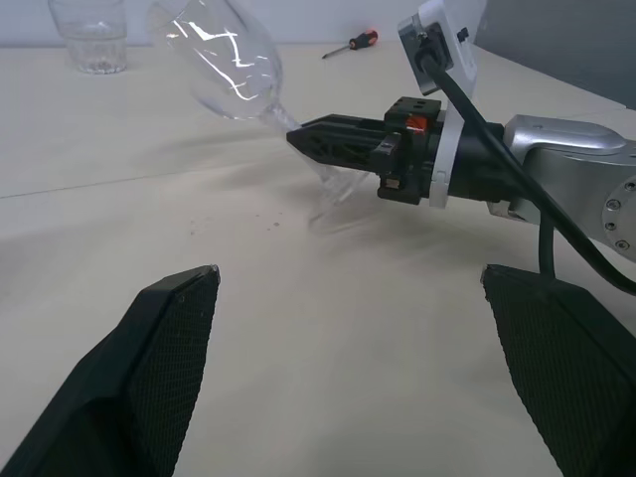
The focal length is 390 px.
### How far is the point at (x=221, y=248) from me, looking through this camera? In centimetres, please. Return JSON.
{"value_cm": 28.4}

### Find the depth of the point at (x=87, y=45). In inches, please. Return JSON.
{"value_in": 19.6}

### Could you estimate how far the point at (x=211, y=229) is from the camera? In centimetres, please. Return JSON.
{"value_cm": 30.0}

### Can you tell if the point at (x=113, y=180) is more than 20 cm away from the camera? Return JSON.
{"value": true}

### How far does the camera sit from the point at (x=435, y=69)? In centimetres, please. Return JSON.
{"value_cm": 20.6}

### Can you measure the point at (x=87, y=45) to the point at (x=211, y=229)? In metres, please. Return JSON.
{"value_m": 0.384}

